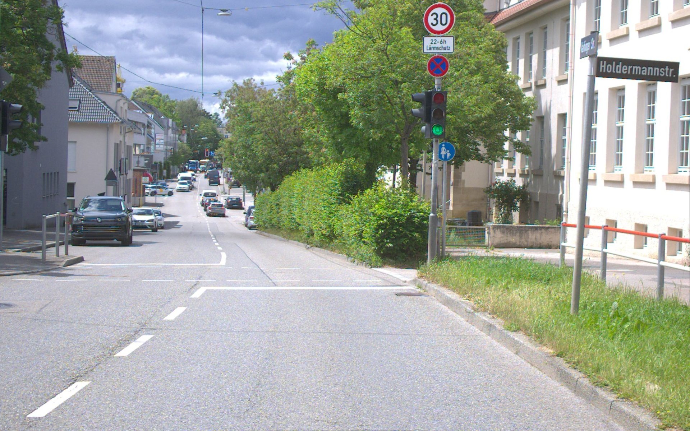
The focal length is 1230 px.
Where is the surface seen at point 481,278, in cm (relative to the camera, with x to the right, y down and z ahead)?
(195, 94, 1725)

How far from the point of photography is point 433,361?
36.9ft

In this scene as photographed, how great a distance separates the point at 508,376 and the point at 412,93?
758 inches

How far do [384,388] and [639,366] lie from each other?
1995 millimetres

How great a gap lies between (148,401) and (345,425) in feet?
5.49

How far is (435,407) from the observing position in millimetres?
8763

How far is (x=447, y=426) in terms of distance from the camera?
816 cm

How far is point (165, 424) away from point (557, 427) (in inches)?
101

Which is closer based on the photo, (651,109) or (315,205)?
(651,109)

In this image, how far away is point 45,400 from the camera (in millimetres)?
8906

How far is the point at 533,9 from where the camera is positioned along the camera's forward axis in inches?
2247

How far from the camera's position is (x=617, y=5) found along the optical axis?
35.4 metres

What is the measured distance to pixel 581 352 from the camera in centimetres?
1018

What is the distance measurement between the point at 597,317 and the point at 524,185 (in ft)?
149

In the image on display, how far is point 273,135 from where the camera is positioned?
64290mm

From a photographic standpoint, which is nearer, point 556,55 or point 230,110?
point 556,55

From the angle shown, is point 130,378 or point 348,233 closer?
point 130,378

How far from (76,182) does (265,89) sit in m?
12.9

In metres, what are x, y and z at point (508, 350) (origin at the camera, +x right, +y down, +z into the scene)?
(1.64, 1.37, 12.17)

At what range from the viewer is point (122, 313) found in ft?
49.4

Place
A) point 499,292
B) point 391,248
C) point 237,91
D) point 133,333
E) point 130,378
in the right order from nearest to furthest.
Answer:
point 130,378
point 133,333
point 499,292
point 391,248
point 237,91

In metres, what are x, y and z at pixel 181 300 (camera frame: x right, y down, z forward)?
(-2.22, 1.23, 16.99)

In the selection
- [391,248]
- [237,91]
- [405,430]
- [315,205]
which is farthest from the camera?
[237,91]
